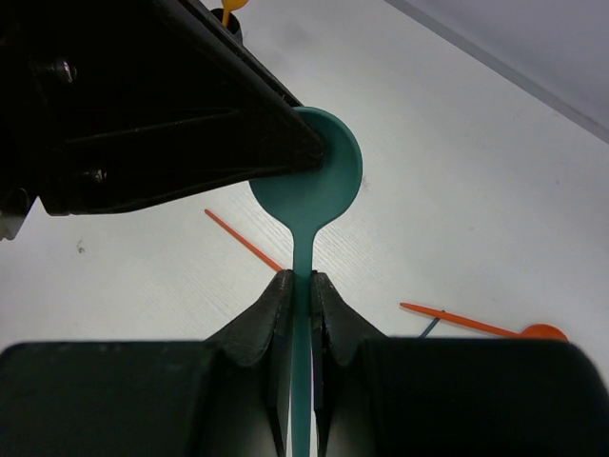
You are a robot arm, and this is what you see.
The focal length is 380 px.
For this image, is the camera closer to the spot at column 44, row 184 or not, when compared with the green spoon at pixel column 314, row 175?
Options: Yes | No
Yes
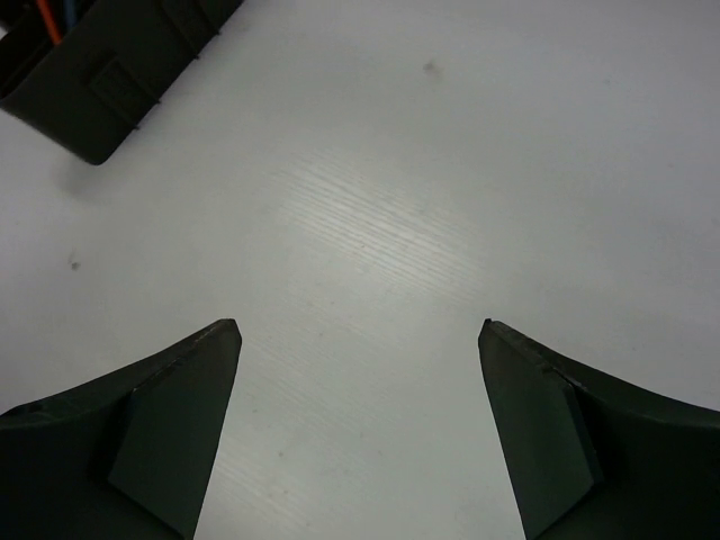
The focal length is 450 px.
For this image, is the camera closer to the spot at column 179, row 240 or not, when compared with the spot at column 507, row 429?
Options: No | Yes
No
